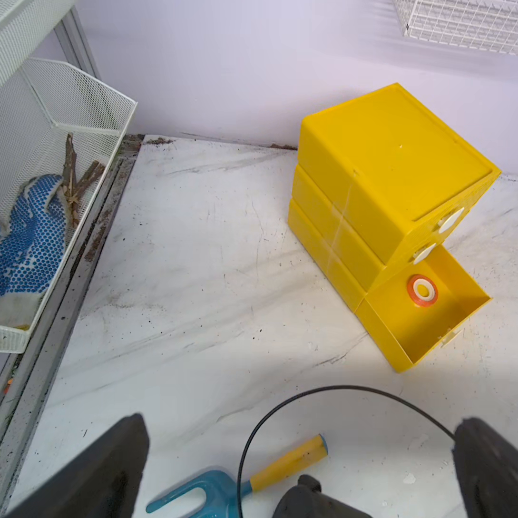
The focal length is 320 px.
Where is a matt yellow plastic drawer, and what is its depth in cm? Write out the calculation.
Position in the image: (393, 166)
Edges: (342, 104), (450, 226)
Size in the image = √((450 - 342)² + (226 - 104)²) = 163 px
True size ≈ 21.2 cm
Depth = focal length × true size / size in the image = 320 × 21.2 / 163 = 41.6 cm
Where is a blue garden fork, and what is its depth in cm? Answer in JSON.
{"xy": [218, 485], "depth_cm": 38.7}
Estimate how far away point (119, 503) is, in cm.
8.2
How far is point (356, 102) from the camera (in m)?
0.456
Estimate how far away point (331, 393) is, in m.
0.467
